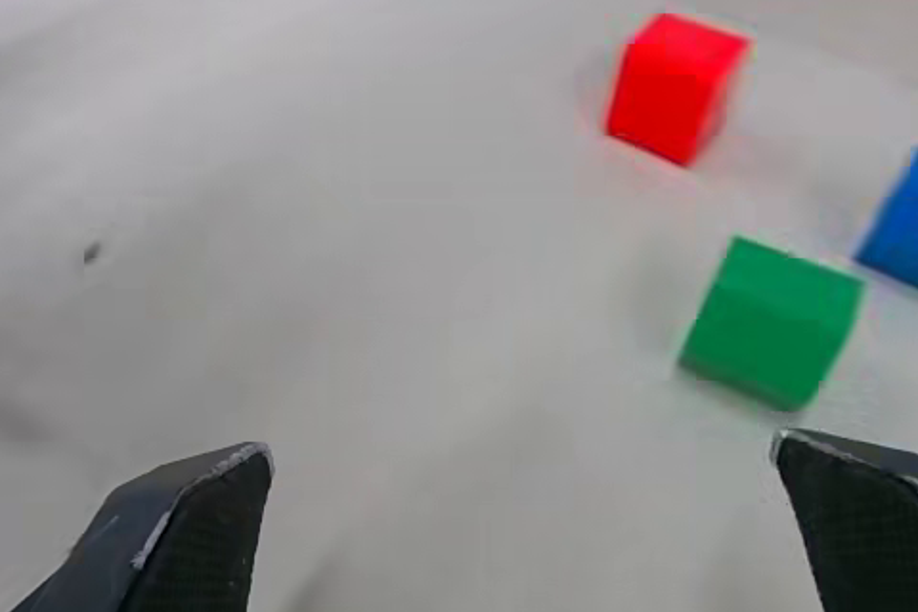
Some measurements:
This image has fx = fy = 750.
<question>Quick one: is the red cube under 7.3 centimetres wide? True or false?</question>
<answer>true</answer>
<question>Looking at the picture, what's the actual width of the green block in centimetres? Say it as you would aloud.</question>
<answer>three centimetres</answer>
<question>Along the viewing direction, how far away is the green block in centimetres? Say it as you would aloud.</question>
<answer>sixteen centimetres</answer>
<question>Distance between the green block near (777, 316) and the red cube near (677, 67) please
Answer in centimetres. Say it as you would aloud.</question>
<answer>ten centimetres</answer>
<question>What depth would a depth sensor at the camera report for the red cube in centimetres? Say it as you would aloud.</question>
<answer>twenty-two centimetres</answer>
